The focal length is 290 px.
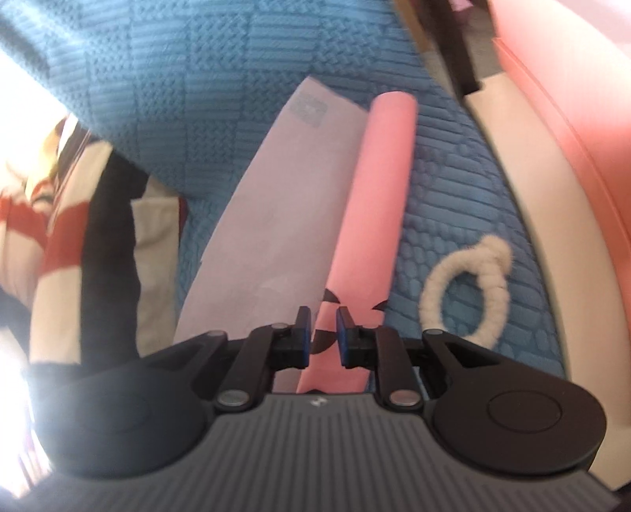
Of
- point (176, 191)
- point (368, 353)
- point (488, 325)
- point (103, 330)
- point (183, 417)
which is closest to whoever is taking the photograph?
point (183, 417)

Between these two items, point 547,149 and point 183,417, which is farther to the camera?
point 547,149

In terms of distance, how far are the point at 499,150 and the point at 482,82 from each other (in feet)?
0.274

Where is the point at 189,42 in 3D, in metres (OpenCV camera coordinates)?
(-0.144, -0.229, 0.236)

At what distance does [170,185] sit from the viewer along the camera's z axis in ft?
1.196

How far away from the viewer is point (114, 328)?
27.5 centimetres

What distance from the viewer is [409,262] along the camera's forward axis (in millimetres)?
188

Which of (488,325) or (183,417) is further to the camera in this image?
(488,325)

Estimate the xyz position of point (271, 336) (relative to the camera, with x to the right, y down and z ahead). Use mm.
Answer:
(-16, 28, 92)

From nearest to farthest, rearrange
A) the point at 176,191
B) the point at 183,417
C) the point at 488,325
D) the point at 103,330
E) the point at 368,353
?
1. the point at 183,417
2. the point at 368,353
3. the point at 488,325
4. the point at 103,330
5. the point at 176,191

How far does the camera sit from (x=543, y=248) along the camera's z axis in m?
0.144

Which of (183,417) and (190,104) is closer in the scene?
(183,417)

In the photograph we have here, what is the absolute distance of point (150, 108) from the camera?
278 millimetres

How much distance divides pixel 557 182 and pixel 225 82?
0.339 m

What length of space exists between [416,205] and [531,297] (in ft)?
0.340

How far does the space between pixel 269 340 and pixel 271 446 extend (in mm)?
48

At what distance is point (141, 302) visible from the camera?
320 mm

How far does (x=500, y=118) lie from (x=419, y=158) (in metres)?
0.081

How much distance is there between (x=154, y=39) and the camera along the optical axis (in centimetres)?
21.6

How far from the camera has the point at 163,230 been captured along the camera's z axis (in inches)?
13.78

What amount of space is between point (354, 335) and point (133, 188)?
14.47 inches

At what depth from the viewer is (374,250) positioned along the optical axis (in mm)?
175

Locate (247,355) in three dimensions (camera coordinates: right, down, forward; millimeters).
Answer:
(-21, 30, 77)
